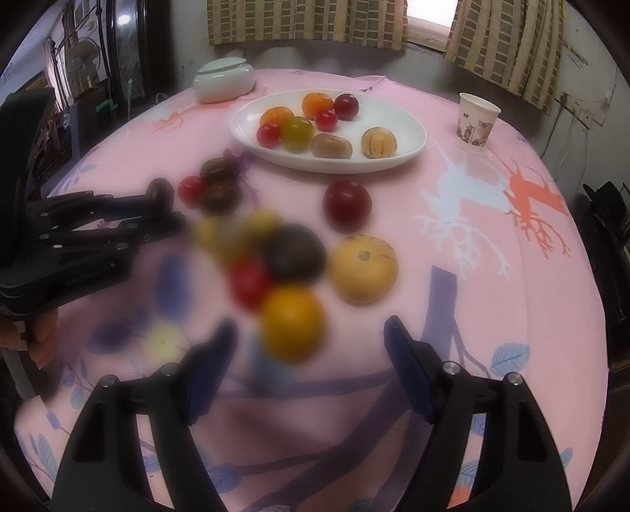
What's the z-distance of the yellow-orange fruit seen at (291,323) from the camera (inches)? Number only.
4.7

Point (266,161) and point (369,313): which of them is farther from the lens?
point (266,161)

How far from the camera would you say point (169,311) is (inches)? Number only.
6.0

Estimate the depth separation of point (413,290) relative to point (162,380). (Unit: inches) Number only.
4.1

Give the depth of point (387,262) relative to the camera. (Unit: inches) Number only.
5.7

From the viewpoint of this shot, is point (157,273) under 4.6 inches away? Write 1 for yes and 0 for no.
0

